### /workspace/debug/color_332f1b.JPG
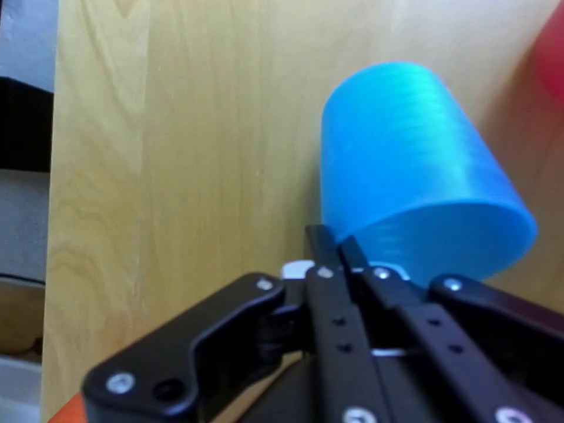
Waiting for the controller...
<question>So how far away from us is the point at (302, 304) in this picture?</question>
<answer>around 12.2cm</answer>
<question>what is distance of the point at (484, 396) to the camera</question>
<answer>around 7.6cm</answer>
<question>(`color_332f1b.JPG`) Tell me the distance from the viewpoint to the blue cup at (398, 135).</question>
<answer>around 15.7cm</answer>
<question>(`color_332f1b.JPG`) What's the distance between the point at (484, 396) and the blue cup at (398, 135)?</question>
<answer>around 10.0cm</answer>
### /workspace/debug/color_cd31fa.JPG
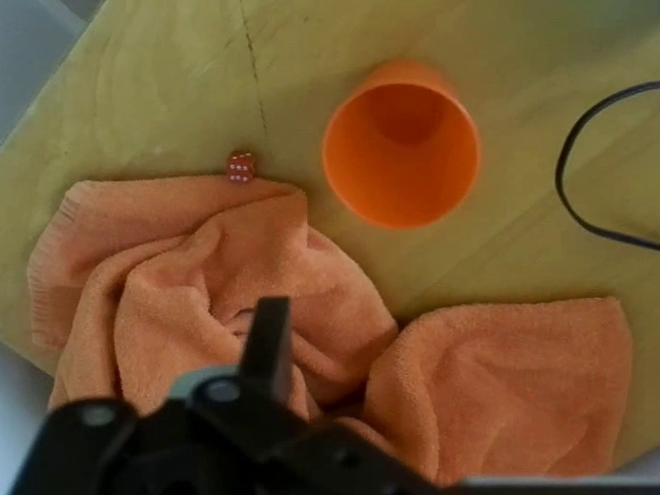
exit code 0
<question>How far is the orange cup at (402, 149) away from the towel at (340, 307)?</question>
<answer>around 11.1cm</answer>
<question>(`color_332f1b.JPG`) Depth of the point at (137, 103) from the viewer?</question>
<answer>around 25.8cm</answer>
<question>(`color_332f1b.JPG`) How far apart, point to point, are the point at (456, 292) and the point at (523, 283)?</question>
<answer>around 12.8cm</answer>
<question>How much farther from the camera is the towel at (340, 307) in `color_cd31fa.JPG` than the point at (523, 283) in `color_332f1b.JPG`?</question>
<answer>23.2cm</answer>
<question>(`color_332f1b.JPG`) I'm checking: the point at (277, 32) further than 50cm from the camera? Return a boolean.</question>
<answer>false</answer>
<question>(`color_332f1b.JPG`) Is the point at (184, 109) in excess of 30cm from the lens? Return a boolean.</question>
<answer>false</answer>
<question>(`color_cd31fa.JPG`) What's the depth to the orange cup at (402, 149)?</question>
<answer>around 42.2cm</answer>
